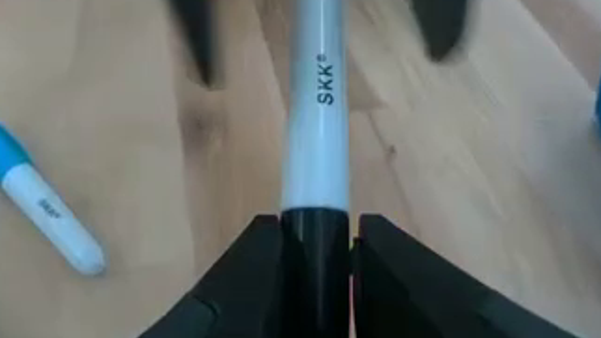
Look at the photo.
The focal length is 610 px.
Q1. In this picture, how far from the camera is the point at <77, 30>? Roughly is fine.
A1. 277 mm

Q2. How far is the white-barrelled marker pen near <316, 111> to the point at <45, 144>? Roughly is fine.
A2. 158 mm

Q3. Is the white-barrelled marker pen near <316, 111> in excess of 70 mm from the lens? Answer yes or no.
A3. Yes

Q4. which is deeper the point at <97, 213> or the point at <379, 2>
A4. The point at <379, 2>

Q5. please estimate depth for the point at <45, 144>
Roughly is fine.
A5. 229 mm

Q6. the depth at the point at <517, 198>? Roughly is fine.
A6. 223 mm

